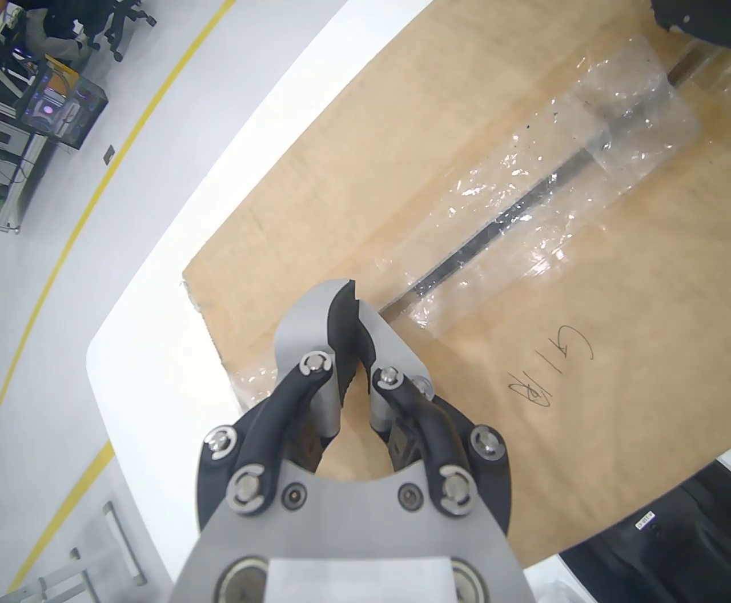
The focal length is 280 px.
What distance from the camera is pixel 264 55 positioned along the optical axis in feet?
4.247

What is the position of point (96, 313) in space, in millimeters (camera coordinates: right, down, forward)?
(-1636, 53, 1632)

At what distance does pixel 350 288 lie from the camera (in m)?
0.114

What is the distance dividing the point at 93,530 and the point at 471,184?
2.599m

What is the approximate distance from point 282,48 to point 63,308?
222.9cm

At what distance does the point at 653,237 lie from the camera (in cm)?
9.6

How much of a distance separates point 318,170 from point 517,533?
20.1 cm

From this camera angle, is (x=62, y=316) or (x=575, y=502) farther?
(x=62, y=316)

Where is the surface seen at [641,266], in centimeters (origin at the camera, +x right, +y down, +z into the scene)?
(10.9, -1.4, 9.7)

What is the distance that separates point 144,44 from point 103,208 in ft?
4.104

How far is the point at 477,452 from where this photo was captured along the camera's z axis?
72 millimetres

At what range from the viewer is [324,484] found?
0.204 ft

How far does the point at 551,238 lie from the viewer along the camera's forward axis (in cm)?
10.9

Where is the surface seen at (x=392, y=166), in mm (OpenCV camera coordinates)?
(18, -71, 138)

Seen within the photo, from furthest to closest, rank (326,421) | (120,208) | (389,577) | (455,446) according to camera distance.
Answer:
1. (120,208)
2. (326,421)
3. (455,446)
4. (389,577)

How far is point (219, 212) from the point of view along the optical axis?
0.418 metres

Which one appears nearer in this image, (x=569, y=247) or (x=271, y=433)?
(x=271, y=433)

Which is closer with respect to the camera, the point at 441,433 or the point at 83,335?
the point at 441,433

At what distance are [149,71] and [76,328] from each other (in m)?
1.804

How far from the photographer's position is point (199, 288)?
0.189 m

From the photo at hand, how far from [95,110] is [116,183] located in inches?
31.95

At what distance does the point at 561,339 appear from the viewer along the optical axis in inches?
4.16

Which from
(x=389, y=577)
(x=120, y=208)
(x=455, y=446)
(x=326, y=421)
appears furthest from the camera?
(x=120, y=208)
